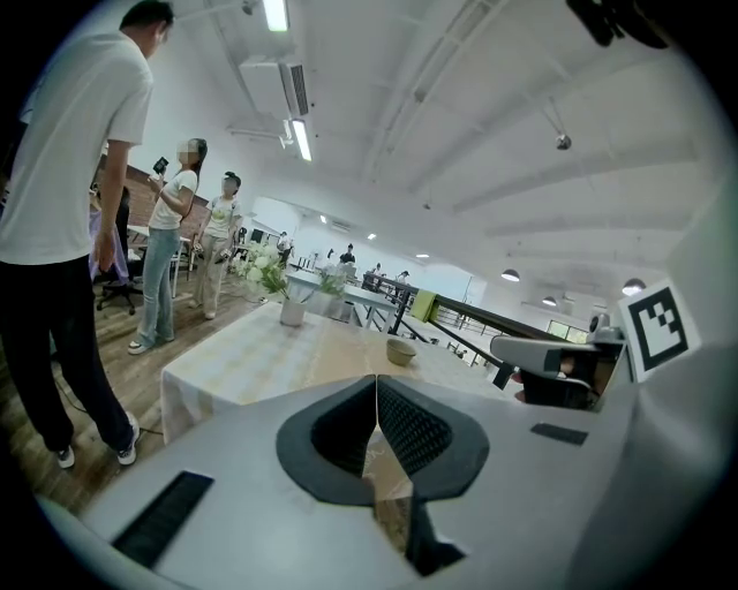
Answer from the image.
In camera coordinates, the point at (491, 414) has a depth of 0.06 m.
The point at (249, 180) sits 3.08 m from the camera.
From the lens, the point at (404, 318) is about 2.03 m away.
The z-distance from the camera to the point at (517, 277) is 3.79 m.
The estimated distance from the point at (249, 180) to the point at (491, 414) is 4.93 m.
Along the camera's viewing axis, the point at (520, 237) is 3.77 m out.
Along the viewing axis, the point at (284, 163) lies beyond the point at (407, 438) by 3.39 m.
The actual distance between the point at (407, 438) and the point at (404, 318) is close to 2.00 m.
